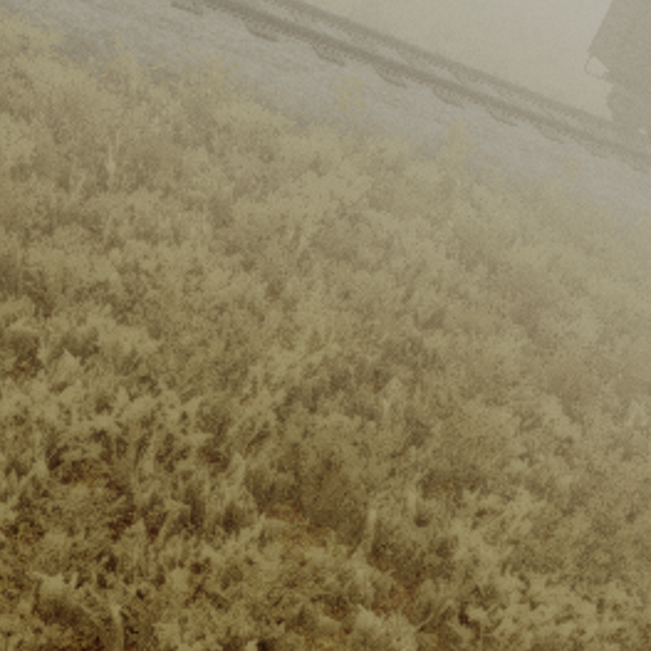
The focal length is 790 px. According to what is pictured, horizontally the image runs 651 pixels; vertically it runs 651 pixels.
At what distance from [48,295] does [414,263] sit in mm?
3362

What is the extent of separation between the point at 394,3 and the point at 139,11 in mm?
10915

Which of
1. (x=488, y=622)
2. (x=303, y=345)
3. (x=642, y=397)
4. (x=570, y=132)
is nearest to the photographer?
(x=488, y=622)

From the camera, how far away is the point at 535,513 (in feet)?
16.3

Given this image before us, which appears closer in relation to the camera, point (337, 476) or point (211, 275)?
point (337, 476)

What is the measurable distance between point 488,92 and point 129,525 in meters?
11.8

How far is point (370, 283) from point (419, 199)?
2.51m

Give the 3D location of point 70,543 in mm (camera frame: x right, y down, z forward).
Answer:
(-1173, 1043, 3932)

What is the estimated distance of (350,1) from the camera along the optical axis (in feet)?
55.1

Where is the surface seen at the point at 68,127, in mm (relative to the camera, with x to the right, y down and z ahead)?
(-2105, -1643, 7450)

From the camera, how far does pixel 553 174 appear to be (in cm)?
1209

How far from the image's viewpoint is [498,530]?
490cm

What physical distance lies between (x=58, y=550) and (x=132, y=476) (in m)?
0.74

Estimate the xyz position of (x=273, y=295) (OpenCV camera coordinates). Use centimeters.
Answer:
(-41, -24, 721)

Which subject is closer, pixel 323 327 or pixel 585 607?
pixel 585 607

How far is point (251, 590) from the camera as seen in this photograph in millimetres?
3587

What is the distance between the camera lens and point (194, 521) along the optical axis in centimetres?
468

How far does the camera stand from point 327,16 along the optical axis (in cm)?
1337

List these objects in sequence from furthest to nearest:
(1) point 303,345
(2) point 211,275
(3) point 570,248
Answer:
(3) point 570,248 → (2) point 211,275 → (1) point 303,345

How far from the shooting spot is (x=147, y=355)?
17.5 ft

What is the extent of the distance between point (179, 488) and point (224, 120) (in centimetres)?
536

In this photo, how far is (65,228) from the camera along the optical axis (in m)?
6.77

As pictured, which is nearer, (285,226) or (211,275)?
(211,275)
